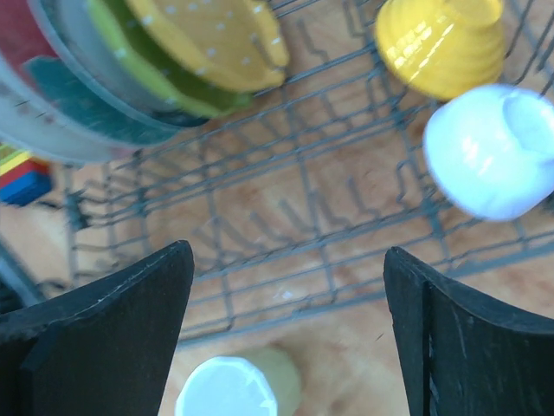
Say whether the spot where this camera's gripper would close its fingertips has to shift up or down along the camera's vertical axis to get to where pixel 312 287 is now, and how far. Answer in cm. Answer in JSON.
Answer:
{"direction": "down", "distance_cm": 6.8}

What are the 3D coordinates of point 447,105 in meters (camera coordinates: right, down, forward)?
(0.140, -0.084, 0.293)

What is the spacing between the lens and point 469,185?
265 millimetres

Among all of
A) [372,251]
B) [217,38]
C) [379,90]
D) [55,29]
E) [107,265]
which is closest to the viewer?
[55,29]

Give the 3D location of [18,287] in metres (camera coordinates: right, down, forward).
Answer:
(-0.348, 0.107, 0.523)

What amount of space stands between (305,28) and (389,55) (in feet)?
0.614

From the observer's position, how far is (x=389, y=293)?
0.437 feet

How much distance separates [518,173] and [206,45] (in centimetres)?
27.4

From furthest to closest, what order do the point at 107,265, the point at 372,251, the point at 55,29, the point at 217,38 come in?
the point at 107,265
the point at 372,251
the point at 217,38
the point at 55,29

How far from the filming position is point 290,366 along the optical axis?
372mm

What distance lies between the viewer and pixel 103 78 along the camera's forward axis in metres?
0.329

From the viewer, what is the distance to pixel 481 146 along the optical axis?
0.845 ft

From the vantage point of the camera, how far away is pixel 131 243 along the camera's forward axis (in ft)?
1.589

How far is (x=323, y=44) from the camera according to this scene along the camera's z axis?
17.72 inches

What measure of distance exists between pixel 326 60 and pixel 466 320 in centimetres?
42.5

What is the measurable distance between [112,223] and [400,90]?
1.281 ft

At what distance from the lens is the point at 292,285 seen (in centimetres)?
40.7

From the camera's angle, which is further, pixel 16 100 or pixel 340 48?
pixel 340 48

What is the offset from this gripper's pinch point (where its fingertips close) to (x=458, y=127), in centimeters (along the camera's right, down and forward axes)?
(13.3, -7.8, 12.1)

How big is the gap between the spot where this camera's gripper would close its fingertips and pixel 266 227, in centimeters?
28.1

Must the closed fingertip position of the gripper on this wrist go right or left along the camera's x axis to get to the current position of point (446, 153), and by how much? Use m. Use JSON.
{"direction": "right", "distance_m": 0.125}

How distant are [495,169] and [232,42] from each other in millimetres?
267

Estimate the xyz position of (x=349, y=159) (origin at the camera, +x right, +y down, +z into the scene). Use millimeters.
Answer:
(82, -55, 412)

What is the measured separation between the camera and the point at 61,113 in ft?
1.056

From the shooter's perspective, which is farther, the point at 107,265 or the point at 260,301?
the point at 107,265

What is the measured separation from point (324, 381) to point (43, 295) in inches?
15.36

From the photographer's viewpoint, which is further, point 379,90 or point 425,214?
point 379,90
